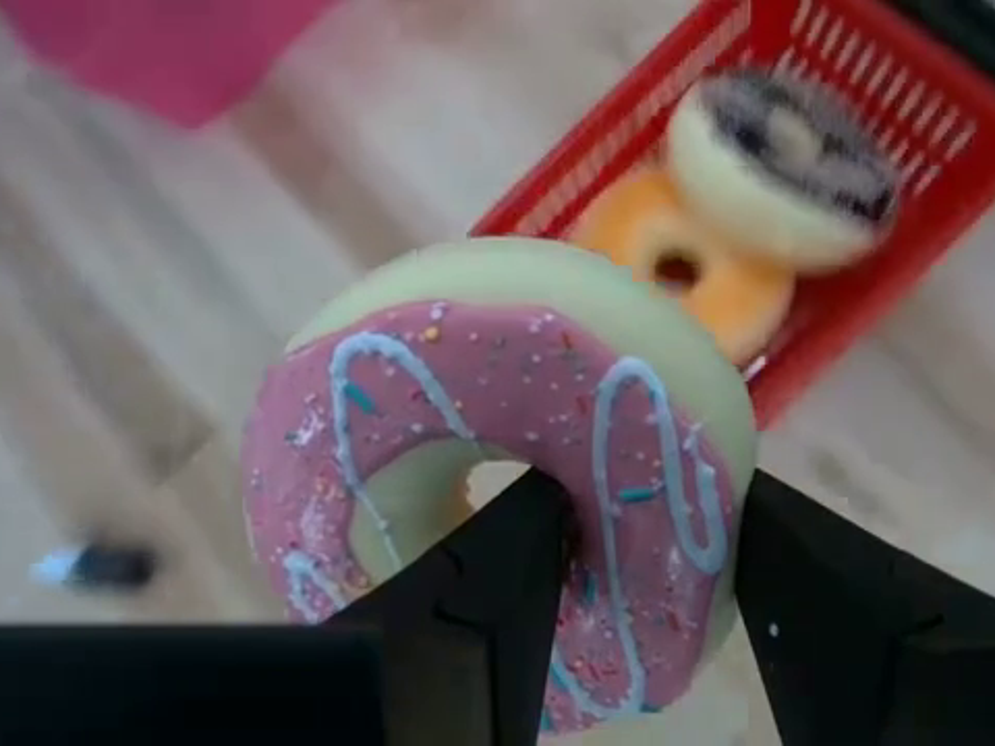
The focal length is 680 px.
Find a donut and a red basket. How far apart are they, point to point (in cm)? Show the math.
Donut: pixel (782, 173), depth ~ 21.2 cm
Red basket: pixel (958, 133), depth ~ 21.3 cm
Offset across the image ~ 5.8 cm
Depth offset = 21.3 - 21.2 = 0.1 cm
Distance = sqrt(offset across the image**2 + depth offset**2) = sqrt(5.8**2 + 0.1**2) = 5.8 cm
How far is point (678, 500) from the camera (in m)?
0.089
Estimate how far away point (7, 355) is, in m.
0.322
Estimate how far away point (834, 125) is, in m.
0.224
